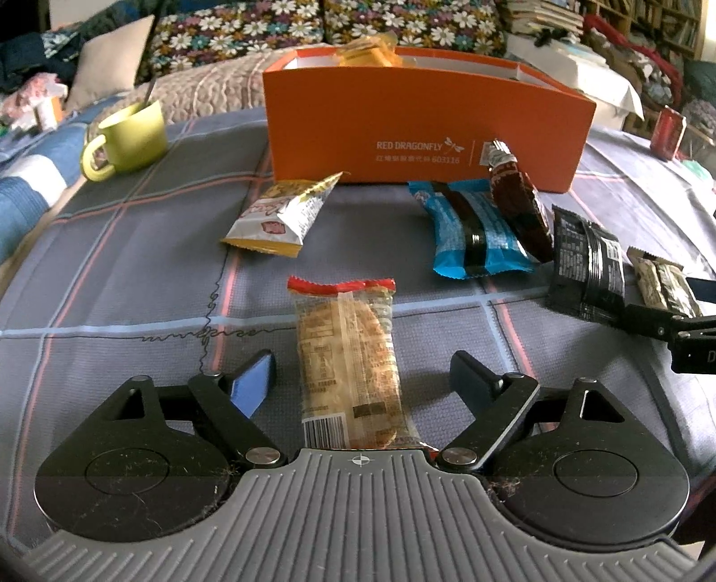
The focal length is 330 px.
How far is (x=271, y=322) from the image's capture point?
0.583 ft

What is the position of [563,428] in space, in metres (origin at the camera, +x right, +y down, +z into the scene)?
(0.046, 0.034, 0.063)

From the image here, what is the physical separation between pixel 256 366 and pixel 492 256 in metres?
0.150

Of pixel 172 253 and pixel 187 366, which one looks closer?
pixel 187 366

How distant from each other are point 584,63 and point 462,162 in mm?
1041

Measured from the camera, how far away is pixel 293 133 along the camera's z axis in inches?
9.38

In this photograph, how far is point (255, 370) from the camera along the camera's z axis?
0.120m

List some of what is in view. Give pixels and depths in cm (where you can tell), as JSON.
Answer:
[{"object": "blue pack", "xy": [475, 233], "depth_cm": 19.6}, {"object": "white-yellow pack", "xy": [287, 215], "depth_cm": 19.9}, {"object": "clear cracker pack", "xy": [351, 363]}, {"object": "counter", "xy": [134, 278], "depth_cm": 20.0}, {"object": "green mug", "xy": [130, 139], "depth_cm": 29.8}, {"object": "orange box", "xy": [425, 121], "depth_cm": 23.5}]

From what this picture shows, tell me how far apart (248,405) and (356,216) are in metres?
0.167

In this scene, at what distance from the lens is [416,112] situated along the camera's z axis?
0.229m

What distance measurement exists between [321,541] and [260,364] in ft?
0.303

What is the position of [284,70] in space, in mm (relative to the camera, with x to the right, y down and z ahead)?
(-58, -151, 201)

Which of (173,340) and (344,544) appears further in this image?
(173,340)

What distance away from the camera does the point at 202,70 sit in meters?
0.820

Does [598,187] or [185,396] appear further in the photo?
[598,187]

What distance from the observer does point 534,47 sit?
910 mm

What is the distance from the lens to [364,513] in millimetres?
46

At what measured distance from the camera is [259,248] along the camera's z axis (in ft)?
0.666
